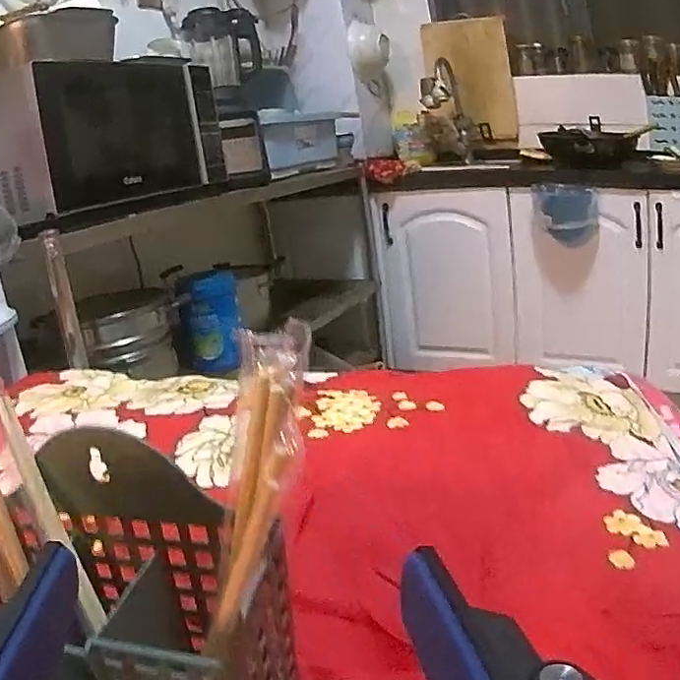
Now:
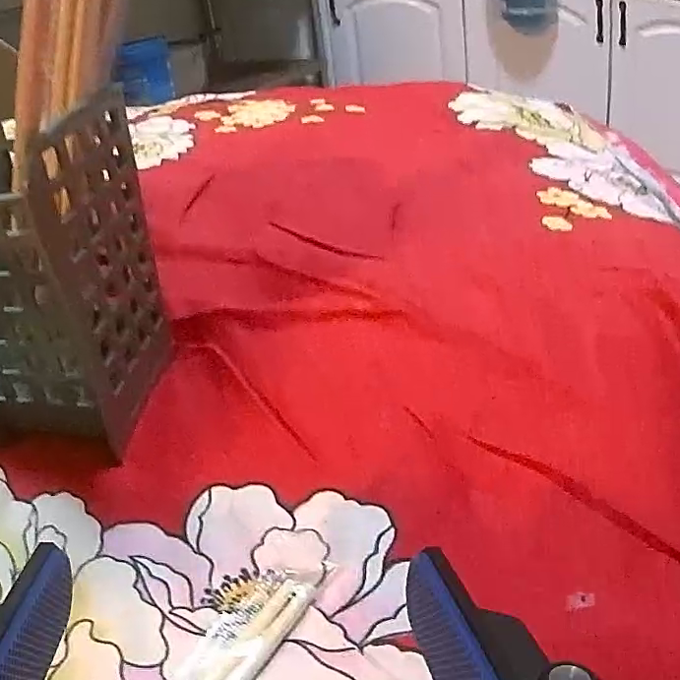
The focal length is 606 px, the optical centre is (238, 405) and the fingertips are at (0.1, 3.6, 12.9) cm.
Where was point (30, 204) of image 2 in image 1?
[227, 670]
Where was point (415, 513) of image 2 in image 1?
out of view
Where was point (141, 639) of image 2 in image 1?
out of view
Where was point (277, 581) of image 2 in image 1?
out of view
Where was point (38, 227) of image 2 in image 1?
out of view
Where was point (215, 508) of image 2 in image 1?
out of view
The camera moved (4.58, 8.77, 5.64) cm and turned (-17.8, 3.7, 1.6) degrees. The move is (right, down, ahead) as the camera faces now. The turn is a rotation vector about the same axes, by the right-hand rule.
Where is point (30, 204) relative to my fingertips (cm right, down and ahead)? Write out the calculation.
Match in image 1: (227, 670)
Lens distortion: too large to triangulate
Depth ≈ 16.1 cm
Right of the camera ≈ -6.0 cm
Down from the camera ≈ -5.8 cm
Offset = (right, down, depth) - fingertips = (-6.0, -5.8, 16.1) - (0.1, 3.6, 12.9) = (-6.1, -9.4, 3.2) cm
Between the fingers? no
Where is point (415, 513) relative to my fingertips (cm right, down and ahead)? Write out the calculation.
Match in image 1: out of view, so can't triangulate
Depth ≈ 18.2 cm
Right of the camera ≈ 5.5 cm
Down from the camera ≈ 3.4 cm
Offset = (right, down, depth) - fingertips = (5.5, 3.4, 18.2) - (0.1, 3.6, 12.9) = (5.4, -0.2, 5.3) cm
Between the fingers? no
